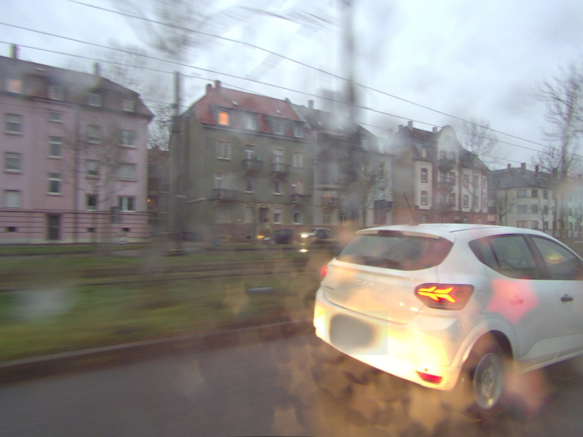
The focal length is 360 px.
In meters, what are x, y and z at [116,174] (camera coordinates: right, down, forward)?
(-16.79, -4.02, 33.60)

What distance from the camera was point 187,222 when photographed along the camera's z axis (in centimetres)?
4286

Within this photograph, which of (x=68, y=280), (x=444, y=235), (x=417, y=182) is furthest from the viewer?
(x=417, y=182)

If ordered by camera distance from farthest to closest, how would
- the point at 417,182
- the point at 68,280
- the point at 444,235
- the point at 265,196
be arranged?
the point at 417,182 → the point at 265,196 → the point at 68,280 → the point at 444,235

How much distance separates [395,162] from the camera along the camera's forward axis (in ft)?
197

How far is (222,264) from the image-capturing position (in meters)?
11.3

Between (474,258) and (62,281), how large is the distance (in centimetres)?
788

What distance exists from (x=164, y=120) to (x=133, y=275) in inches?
186

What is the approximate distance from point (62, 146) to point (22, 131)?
314 cm

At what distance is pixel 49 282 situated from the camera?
7333mm

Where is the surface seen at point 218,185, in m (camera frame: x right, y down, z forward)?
(-7.85, -3.44, 38.08)

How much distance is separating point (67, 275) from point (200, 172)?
31.5m

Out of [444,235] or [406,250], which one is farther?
[444,235]

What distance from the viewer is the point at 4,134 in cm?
2901

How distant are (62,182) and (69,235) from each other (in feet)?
15.0

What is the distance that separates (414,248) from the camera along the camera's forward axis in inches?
107

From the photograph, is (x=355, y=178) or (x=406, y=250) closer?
(x=406, y=250)

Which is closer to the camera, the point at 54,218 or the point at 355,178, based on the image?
the point at 355,178

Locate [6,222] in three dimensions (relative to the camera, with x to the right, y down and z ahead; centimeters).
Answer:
(-2387, 32, 2893)

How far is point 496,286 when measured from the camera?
3.04m

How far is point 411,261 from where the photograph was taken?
2.68 metres

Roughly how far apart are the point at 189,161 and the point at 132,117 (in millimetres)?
39075

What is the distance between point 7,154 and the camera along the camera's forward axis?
29.2 meters
